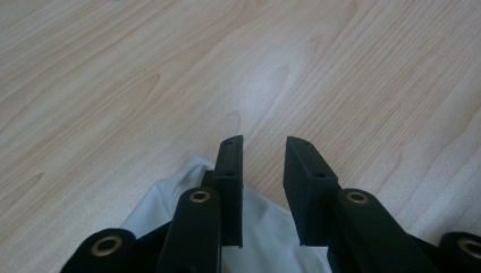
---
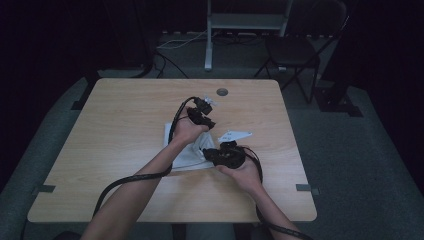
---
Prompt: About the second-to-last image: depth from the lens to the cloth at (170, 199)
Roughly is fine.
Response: Roughly 14 centimeters from the viewpoint.

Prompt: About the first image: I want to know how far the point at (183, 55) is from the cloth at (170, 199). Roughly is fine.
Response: My estimate is 11 centimeters.

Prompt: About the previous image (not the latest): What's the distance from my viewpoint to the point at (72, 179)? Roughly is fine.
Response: The point at (72, 179) sits about 15 centimeters away.

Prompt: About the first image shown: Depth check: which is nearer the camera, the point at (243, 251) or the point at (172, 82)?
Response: The point at (243, 251) is the nearer one.

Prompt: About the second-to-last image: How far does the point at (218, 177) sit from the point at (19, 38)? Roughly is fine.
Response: Estimated: 23 centimeters.

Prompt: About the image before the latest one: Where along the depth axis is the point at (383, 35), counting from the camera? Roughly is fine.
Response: I'd estimate 18 centimeters.

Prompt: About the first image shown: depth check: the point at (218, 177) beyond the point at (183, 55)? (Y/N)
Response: N.

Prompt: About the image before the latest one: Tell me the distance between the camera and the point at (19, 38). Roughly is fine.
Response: Approximately 20 centimeters.

